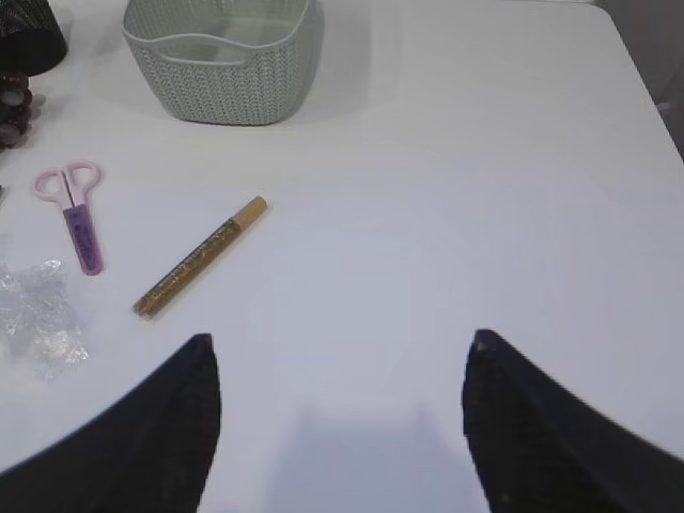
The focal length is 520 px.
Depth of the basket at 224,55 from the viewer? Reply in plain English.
The range from the camera to the basket at 224,55 is 41.8 cm.
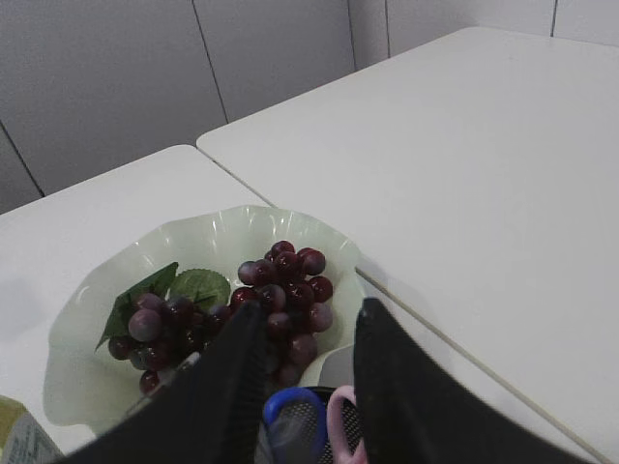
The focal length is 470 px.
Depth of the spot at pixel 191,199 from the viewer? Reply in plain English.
The range from the camera to the spot at pixel 191,199 is 55.5 cm.
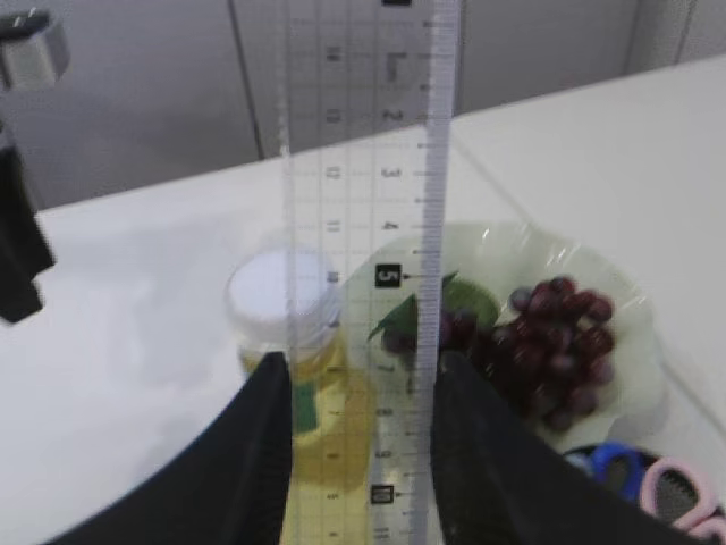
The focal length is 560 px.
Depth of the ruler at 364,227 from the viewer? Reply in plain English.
The range from the camera to the ruler at 364,227 is 10.4 cm.
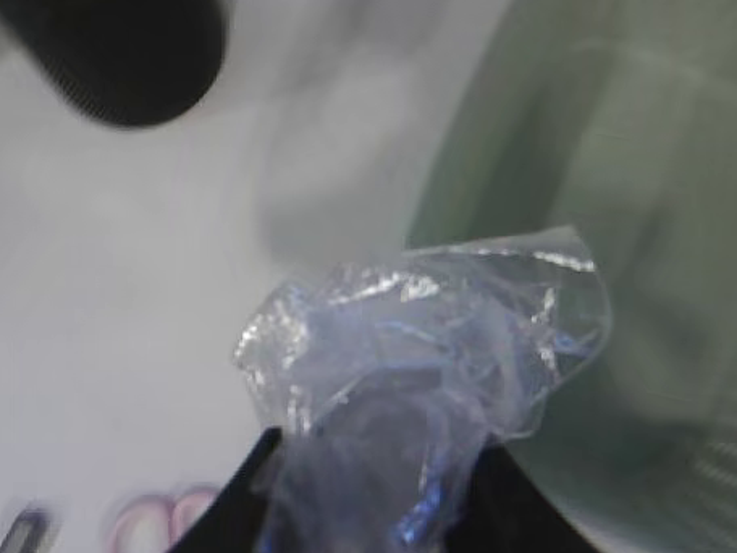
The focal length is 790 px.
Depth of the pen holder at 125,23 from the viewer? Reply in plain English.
The range from the camera to the pen holder at 125,23 is 29.0 cm.
